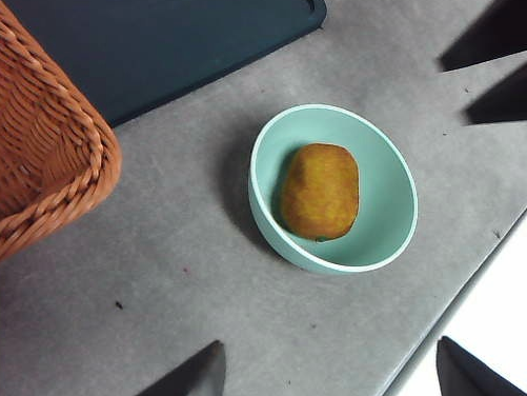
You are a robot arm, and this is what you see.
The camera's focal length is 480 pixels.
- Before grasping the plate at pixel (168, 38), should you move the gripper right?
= No
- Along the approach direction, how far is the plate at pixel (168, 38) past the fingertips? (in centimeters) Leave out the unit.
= 27.8
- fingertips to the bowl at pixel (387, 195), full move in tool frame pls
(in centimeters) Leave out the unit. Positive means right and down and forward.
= (4.0, 2.5, 24.5)
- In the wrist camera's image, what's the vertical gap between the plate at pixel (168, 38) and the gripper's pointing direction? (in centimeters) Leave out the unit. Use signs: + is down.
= -8.5
